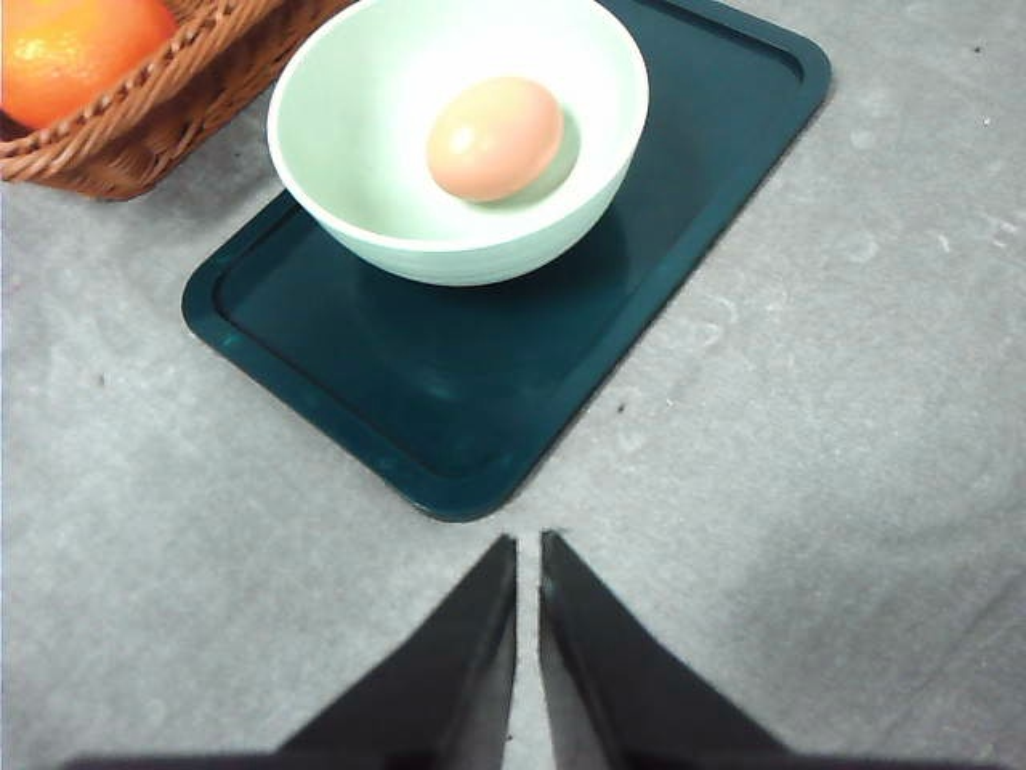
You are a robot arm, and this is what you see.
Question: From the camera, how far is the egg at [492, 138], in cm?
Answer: Approx. 27.3 cm

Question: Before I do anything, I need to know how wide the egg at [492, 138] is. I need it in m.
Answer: Approx. 0.056 m

